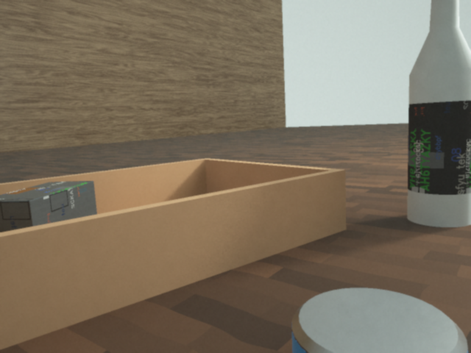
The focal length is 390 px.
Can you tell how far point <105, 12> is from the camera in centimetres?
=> around 319 centimetres
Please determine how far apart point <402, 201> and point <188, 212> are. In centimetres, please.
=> around 42 centimetres
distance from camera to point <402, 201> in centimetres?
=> around 62 centimetres
